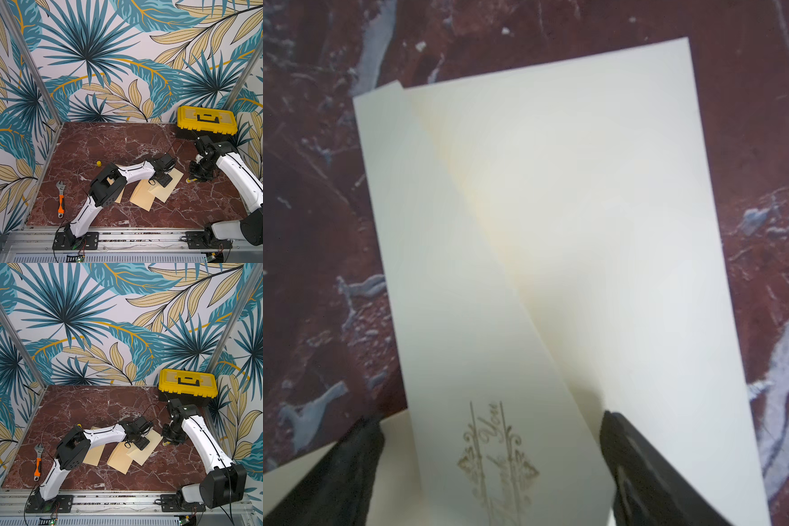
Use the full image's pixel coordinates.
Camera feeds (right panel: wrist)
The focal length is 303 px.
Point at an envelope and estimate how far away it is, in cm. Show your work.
Pixel: (573, 221)
Opposite edges: (396, 337), (726, 281)
Size in pixels = √((726 − 396)² + (337 − 281)²) = 335 px
Physical size ≈ 11.2 cm
Distance from the camera = focal length × physical size / size in pixels = 303 × 11.2 / 335 = 10.1 cm
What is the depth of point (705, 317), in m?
0.10
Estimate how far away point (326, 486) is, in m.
0.07
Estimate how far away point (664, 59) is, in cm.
10.1
